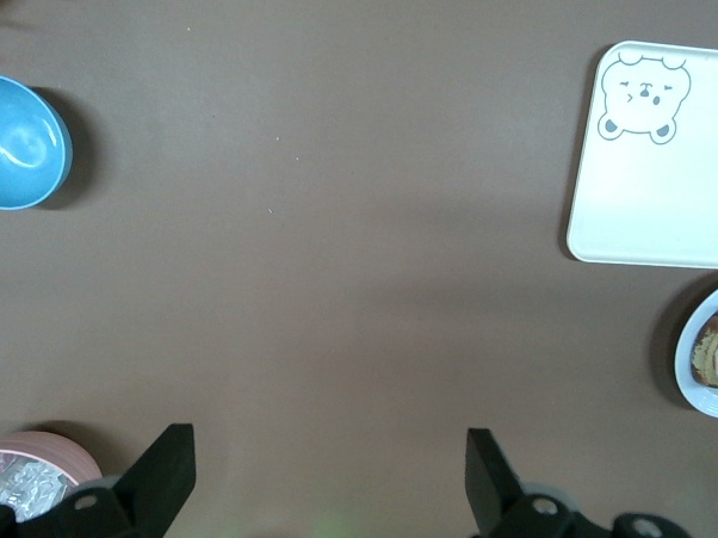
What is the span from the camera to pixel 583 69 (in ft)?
1.83

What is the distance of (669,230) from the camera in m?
0.61

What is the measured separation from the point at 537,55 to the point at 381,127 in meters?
0.20

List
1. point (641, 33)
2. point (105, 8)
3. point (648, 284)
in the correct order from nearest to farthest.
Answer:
point (105, 8) → point (641, 33) → point (648, 284)

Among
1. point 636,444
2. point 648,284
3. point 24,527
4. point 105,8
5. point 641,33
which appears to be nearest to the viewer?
point 24,527

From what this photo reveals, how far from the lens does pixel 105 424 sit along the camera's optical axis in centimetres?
61.4

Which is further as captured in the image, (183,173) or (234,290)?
(234,290)

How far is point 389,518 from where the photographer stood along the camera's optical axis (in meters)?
0.68

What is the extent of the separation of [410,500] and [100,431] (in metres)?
0.45

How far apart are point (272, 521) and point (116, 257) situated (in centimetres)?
43.6

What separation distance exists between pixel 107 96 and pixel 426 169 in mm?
378

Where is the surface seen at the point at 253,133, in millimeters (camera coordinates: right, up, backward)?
(-124, 160, -546)

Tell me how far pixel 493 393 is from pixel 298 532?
14.00 inches

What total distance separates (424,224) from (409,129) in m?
0.12

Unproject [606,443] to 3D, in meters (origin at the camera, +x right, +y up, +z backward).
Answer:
(0.373, -0.262, -0.685)

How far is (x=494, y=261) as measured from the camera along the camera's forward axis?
1.989 ft

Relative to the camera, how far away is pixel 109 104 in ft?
1.73

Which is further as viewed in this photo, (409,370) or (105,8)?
(409,370)

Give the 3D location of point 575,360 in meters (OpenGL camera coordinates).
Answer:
(0.307, -0.130, -0.649)

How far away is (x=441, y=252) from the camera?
598 mm

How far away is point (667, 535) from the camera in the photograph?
0.301ft

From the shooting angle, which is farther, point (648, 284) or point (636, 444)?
point (636, 444)

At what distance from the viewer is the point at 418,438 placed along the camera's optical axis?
0.66m
